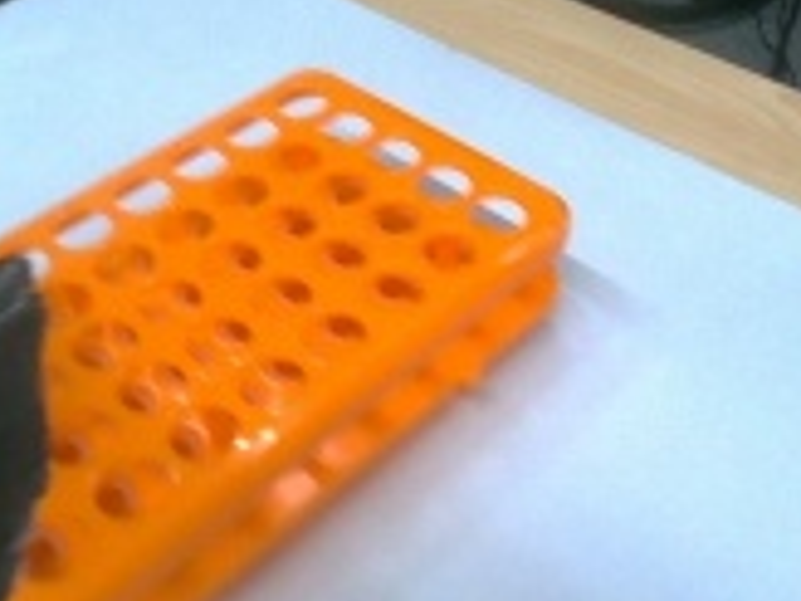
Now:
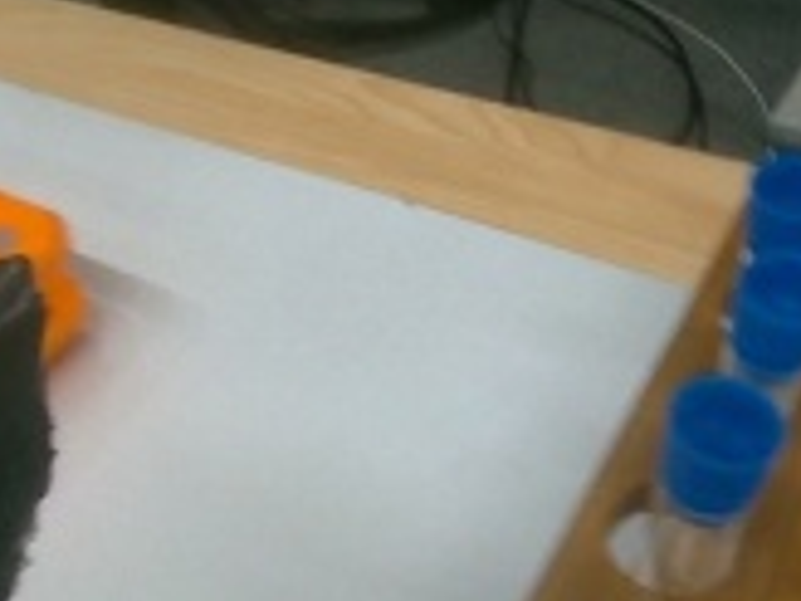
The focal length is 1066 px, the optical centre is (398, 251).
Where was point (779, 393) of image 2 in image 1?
out of view
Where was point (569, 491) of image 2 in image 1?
out of view
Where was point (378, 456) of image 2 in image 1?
out of view
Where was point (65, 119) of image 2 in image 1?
[489, 83]
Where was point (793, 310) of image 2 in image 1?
out of view
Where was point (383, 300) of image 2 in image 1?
out of view
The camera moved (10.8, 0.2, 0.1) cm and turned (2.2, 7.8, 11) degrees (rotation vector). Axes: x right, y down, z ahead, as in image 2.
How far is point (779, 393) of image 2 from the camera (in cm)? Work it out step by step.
Same point in image 1: out of view, so can't triangulate
Depth ≈ 18.1 cm
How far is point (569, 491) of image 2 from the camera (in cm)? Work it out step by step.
Same point in image 1: out of view, so can't triangulate
Depth ≈ 29.2 cm
